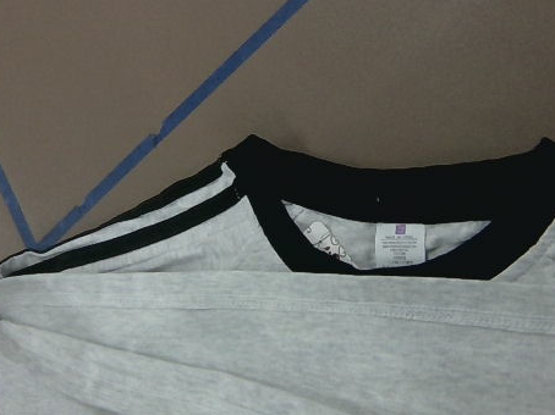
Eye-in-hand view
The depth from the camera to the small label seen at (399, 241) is 11.4 inches.
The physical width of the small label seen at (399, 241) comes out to 1.0 inches.
